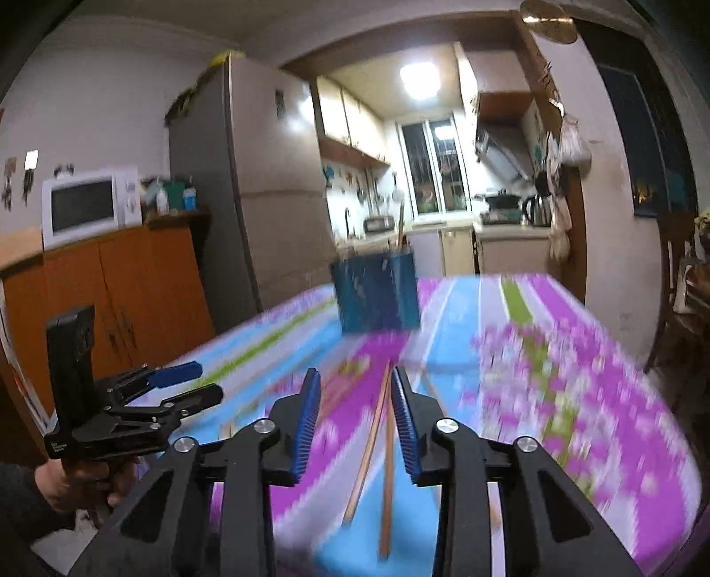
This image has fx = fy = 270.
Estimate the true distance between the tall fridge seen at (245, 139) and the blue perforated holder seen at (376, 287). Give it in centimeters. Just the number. 85.5
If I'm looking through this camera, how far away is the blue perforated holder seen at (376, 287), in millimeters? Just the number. 443
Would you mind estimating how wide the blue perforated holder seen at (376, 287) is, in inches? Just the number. 5.4
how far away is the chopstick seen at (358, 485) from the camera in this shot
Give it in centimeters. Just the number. 17.8
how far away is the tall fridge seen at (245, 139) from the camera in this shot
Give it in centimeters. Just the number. 85.1
